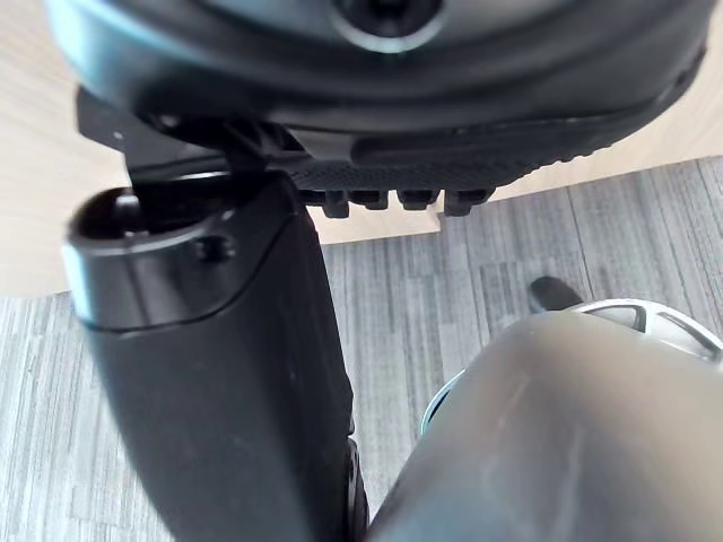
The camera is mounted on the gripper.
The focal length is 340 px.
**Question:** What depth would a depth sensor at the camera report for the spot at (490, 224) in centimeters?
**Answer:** 63.2cm

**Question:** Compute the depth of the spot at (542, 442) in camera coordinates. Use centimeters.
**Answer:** 9.1cm

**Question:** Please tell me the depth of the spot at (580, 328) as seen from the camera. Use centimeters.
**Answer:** 14.1cm

